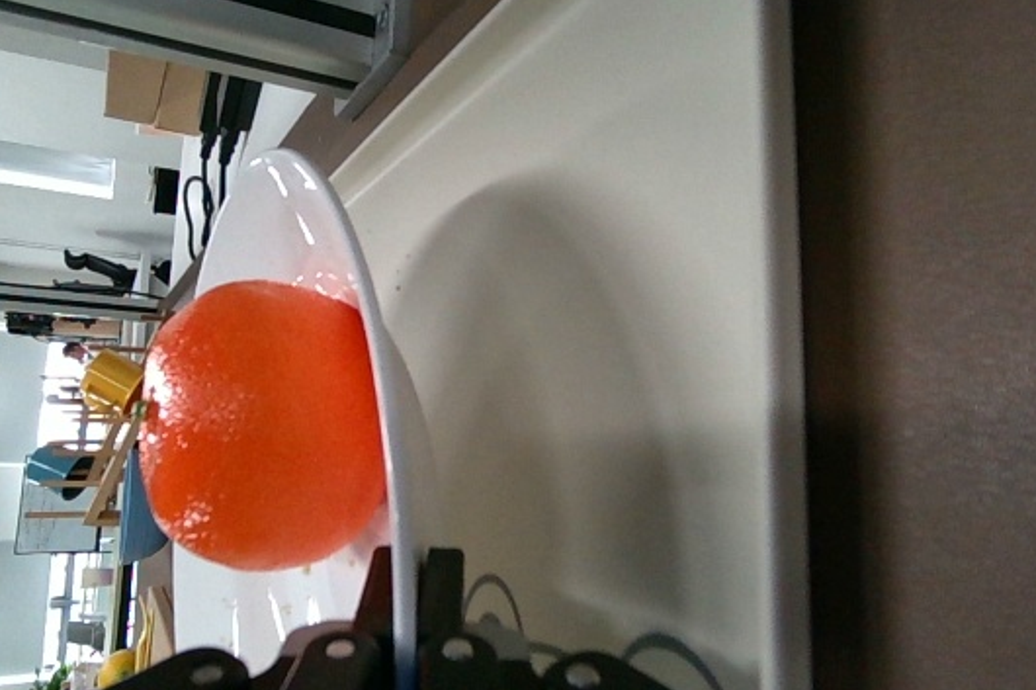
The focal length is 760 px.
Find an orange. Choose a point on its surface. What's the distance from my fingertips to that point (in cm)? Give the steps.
Where the fingertips would meet: pixel (422, 595), depth ≈ 16.4 cm
Orange: pixel (260, 432), depth ≈ 15.9 cm
Forward = object depth - fingertip depth = 15.9 - 16.4 = -0.5 cm
Right of the fingertips ≈ -3.4 cm
Down from the fingertips ≈ -3.6 cm
Distance = √(forward² + right² + down²) = √((-0.5)² + (-3.4)² + (-3.6)²) = 5.0 cm
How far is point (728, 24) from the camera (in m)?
0.143
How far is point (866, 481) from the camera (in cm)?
11.0
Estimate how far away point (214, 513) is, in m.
0.161
